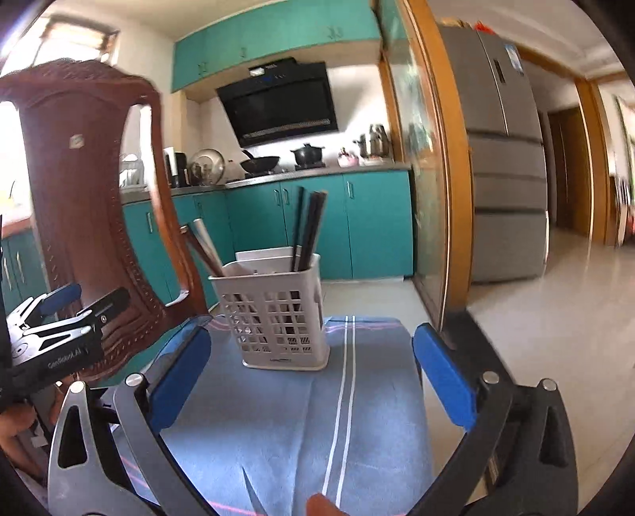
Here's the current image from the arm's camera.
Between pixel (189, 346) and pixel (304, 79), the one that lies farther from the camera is pixel (304, 79).
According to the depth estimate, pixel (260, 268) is 36 centimetres from the camera.
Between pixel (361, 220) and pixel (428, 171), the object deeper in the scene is pixel (361, 220).
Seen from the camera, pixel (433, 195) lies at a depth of 103 centimetres.
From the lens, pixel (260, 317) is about 31 centimetres away.
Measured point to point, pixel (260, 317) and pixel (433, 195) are 103 centimetres apart.
